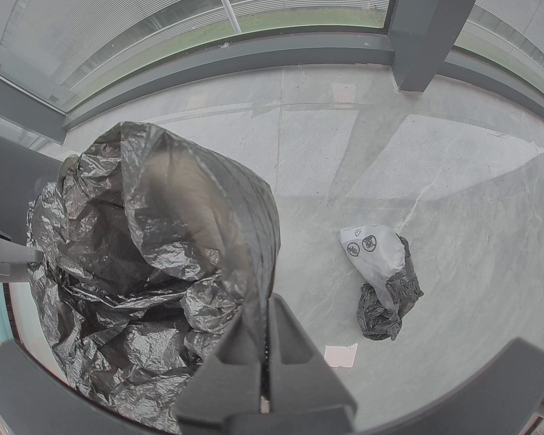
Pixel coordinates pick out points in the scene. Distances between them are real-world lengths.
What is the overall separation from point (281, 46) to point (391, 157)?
0.335 meters

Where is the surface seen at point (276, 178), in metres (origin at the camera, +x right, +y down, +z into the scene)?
(0.009, -0.069, 0.327)

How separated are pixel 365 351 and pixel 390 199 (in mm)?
275

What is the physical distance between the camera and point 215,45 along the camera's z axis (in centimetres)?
33.6

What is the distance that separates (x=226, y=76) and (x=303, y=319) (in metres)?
0.564

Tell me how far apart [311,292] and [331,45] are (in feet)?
1.611

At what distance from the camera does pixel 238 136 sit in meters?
0.349

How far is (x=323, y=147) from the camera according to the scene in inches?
12.38

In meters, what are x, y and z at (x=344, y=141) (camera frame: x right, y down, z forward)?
(0.136, -0.136, 0.307)

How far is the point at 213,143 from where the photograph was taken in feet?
1.179

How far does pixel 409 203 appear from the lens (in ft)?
0.911

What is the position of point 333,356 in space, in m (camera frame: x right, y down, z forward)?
(0.113, 0.254, 0.285)

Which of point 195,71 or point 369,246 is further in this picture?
point 195,71

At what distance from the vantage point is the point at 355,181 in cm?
30.0

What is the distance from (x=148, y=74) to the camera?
1.238 ft

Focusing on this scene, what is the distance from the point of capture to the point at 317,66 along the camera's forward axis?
12.89 inches

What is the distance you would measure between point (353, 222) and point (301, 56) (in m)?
0.370

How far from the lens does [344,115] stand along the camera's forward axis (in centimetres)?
31.0

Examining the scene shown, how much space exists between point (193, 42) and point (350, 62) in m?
0.409

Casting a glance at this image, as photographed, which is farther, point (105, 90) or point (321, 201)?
point (105, 90)
